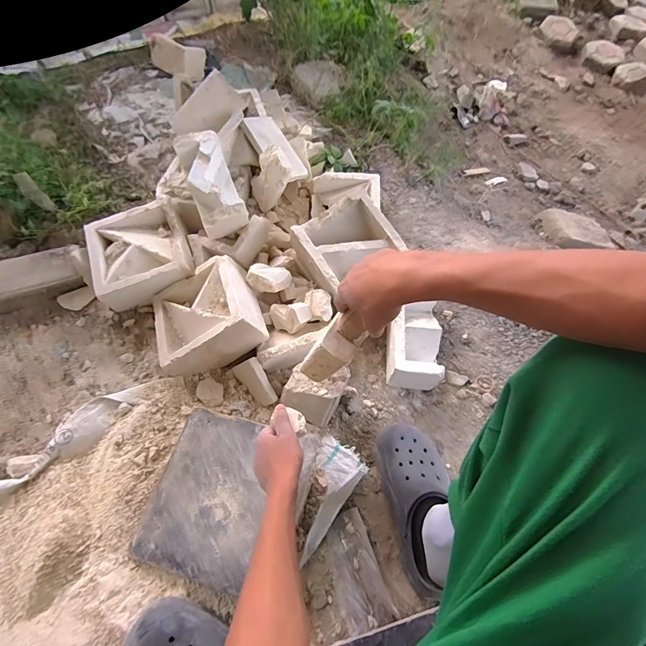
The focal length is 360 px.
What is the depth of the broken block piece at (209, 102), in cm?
92.5
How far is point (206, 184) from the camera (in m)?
0.764
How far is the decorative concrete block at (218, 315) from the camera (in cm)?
76.7
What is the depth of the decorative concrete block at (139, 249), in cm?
82.3
